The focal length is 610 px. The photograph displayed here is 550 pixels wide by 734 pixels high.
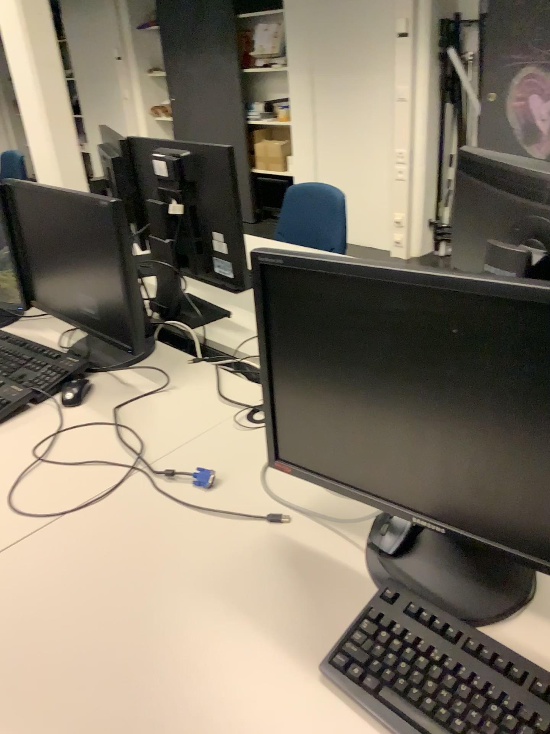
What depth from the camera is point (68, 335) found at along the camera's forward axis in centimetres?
178

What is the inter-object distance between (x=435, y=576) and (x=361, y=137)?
13.0 ft

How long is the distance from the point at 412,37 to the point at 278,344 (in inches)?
143

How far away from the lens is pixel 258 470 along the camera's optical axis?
117 cm

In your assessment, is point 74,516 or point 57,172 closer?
point 74,516

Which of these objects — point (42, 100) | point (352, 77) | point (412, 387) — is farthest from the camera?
point (352, 77)

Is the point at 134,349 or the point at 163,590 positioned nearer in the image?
the point at 163,590

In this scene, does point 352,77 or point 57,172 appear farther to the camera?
point 352,77

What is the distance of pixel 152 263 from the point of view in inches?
72.4

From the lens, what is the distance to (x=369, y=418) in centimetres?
84

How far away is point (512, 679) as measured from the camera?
716 millimetres

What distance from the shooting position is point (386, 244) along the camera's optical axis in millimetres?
4441

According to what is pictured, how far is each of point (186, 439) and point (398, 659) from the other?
655 mm

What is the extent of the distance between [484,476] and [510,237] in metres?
0.67

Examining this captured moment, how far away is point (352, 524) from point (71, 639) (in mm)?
465

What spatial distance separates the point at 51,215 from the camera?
154 centimetres

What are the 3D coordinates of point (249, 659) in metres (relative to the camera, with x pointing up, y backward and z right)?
(-0.40, -0.81, -0.03)

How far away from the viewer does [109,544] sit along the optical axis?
3.35ft

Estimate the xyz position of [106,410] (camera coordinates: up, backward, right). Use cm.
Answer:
(-12, -141, -39)

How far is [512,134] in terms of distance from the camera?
142 inches

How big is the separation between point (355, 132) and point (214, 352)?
3.25 meters

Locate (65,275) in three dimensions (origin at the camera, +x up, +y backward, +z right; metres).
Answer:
(0.22, -1.59, -0.54)

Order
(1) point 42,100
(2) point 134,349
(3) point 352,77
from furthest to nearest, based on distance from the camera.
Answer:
(3) point 352,77 > (1) point 42,100 > (2) point 134,349
